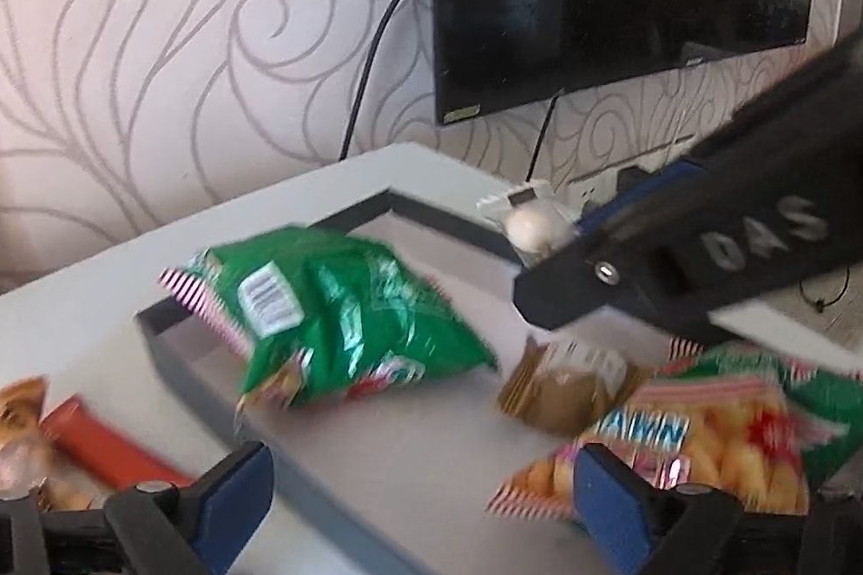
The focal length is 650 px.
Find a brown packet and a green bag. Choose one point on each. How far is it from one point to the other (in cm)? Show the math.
Brown packet: at (563, 383), depth ≈ 25.6 cm
Green bag: at (322, 313), depth ≈ 24.6 cm
Offset in the image plane ≈ 9.9 cm
Depth offset = 25.6 - 24.6 = 1.0 cm
Total distance = √(offset in the image plane² + depth offset²) = √(9.9² + 1.0²) = 10.0 cm
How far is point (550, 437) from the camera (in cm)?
27.3
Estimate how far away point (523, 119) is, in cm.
79.2
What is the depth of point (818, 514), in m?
0.083
